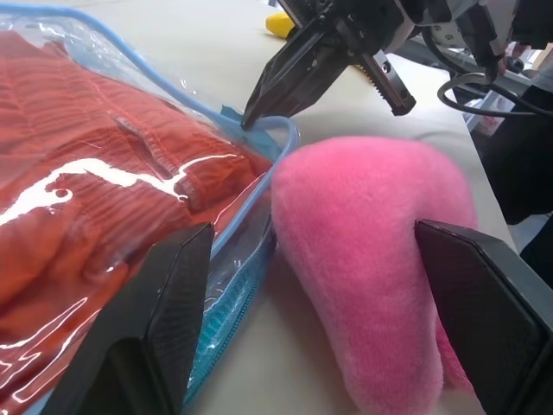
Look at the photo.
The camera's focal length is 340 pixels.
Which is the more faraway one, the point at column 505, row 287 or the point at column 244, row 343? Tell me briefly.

My answer is the point at column 244, row 343.

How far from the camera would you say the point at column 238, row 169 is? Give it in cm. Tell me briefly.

The point at column 238, row 169 sits about 14.5 cm away.

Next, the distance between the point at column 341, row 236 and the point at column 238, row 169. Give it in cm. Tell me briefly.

Roughly 6.4 cm in a straight line.

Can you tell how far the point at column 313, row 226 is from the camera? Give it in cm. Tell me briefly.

Depth: 10.0 cm.

